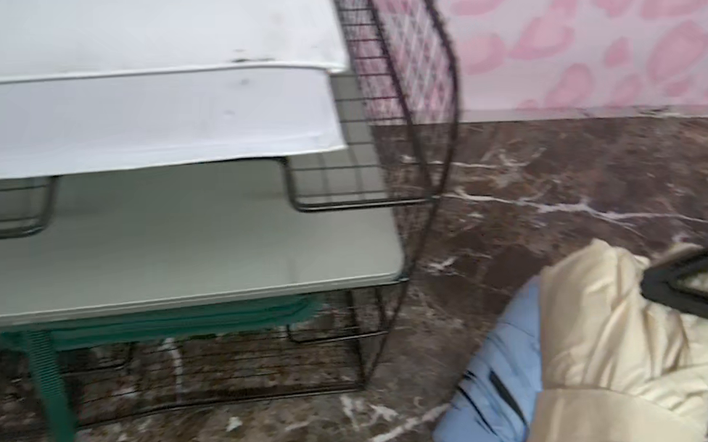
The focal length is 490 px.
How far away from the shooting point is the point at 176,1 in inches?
7.72

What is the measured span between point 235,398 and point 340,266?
0.541 feet

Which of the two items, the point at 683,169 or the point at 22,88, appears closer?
the point at 22,88

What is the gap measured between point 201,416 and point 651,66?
1.990 ft

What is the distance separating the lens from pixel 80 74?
16.8cm

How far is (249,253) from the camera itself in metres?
0.241

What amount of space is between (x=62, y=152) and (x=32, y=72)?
0.030m

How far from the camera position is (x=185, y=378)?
36.5 cm

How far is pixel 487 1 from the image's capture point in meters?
0.503

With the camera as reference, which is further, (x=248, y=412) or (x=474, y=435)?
(x=248, y=412)

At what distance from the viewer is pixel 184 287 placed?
227 millimetres

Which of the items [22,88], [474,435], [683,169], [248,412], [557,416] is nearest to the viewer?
[22,88]

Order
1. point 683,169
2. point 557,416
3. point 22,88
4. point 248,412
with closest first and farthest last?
point 22,88 < point 557,416 < point 248,412 < point 683,169

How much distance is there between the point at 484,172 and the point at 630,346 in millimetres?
311

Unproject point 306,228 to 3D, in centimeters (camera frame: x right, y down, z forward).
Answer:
(-2.4, 0.5, 25.4)

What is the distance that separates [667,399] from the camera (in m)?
0.206

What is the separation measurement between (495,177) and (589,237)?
109 mm

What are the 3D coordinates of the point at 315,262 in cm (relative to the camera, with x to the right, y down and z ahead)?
(-1.9, 2.1, 24.2)

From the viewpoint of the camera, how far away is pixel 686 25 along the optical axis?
1.831ft

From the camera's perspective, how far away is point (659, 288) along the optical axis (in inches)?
9.33

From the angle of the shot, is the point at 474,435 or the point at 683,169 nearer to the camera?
the point at 474,435

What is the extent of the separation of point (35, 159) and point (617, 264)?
27.3 centimetres

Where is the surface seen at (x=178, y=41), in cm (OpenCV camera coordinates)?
(-6.2, -5.8, 18.2)
